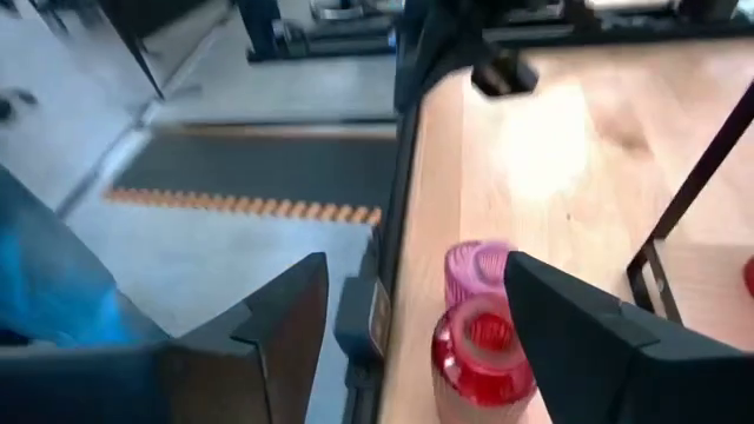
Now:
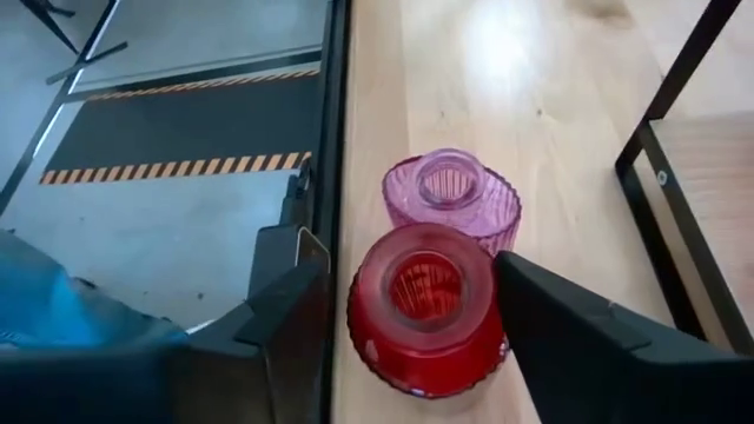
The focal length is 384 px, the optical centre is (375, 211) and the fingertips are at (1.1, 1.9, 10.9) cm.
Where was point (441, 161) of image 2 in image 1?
[493, 249]
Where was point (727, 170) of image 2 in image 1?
[713, 288]
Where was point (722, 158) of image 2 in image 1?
[711, 279]
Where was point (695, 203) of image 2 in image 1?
[683, 309]
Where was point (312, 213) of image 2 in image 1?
[378, 268]
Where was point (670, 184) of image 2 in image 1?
[666, 292]
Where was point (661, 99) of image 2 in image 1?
[665, 222]
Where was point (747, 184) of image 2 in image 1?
[727, 302]
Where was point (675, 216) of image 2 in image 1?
[668, 316]
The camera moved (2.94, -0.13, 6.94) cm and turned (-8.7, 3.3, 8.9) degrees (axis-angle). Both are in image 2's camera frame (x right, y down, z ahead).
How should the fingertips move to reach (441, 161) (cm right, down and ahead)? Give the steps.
Same point in image 1: (493, 249)
Lens distortion: small
With the camera's turn undone = (493, 249) rotated by (8.7, -3.3, -8.9) degrees = (469, 174)
Shift in x = 469 - 441 = 28 px
Pixels from centre = 469 - 375 = 94 px
Depth = (focal length * move right - pixels from centre * move ahead) / shift = (384 * 2.94 - 94 * 6.94) / 28 = (1128.96 - 652.36) / 28 = 476.6 / 28 = 17.0 cm
Right of the camera = (x - centre x) * depth / focal length = (441 - 375) * 17.0 / 384 = 2.9 cm
Down from the camera = (y - centre y) * depth / focal length = (161 - 211) * 17.0 / 384 = -2.2 cm
Offset = (right, down, depth) - fingertips = (2.9, -2.2, 17.0) - (1.1, 1.9, 10.9) = (1.8, -4.1, 6.1) cm
Would the fingertips close on that exact spot? no
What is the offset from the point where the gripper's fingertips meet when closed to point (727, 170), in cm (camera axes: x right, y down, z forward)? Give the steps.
Same point in image 1: (713, 288)
Lens distortion: small
With the camera's turn undone = (713, 288) rotated by (8.7, -3.3, -8.9) degrees = (676, 178)
Shift in x = 676 - 727 = -51 px
Pixels from centre = 676 - 375 = 301 px
Depth = (focal length * move right - pixels from centre * move ahead) / shift = (384 * 2.94 - 301 * 6.94) / (-51) = (1128.96 - 2088.94) / (-51) = -959.98 / (-51) = 18.8 cm
Right of the camera ≈ 17.5 cm
Down from the camera ≈ -2.0 cm
Offset = (right, down, depth) - fingertips = (17.5, -2.0, 18.8) - (1.1, 1.9, 10.9) = (16.4, -3.9, 7.9) cm
Would the fingertips close on that exact spot? no
